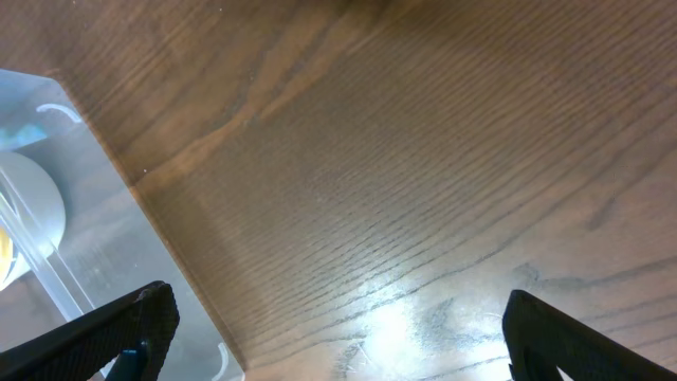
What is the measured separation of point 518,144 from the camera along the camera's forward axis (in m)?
0.215

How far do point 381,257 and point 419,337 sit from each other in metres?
0.068

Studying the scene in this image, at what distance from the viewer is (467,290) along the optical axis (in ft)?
0.791

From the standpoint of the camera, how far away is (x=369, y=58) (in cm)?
22.2

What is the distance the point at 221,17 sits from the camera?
0.773 ft

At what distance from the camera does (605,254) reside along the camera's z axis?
0.218m

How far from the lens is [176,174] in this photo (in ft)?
0.877

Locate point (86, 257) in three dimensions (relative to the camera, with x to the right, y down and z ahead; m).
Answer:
(-0.221, 0.061, 0.301)

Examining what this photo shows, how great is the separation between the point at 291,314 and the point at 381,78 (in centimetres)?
19.0

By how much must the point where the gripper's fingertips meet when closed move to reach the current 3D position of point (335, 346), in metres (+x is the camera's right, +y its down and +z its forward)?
(0.001, 0.090, 0.176)

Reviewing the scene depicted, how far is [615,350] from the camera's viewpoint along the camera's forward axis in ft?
0.207

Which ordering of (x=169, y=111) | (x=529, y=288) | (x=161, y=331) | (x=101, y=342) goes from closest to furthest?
(x=101, y=342)
(x=161, y=331)
(x=529, y=288)
(x=169, y=111)

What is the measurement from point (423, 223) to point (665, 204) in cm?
14.3

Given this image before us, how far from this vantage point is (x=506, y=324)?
9.5cm

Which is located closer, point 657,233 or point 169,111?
point 657,233

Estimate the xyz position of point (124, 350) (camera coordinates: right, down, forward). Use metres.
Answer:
(-0.047, 0.036, 0.076)

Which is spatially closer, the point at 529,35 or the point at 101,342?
the point at 101,342

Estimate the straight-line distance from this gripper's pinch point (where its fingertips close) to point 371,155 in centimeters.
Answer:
15.4

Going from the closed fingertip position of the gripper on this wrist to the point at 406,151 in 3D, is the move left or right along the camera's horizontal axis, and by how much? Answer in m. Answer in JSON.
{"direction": "right", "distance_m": 0.048}

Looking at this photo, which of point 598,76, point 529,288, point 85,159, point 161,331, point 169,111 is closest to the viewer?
point 161,331

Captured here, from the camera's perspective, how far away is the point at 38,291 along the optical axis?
0.321 m

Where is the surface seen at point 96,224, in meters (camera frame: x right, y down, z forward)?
(-0.204, 0.031, 0.292)

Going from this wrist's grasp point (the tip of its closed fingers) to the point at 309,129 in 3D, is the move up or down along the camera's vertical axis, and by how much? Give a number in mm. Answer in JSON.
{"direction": "up", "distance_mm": 76}

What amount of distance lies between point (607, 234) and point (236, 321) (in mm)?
277

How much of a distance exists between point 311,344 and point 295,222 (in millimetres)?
102

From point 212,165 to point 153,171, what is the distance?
0.052 metres
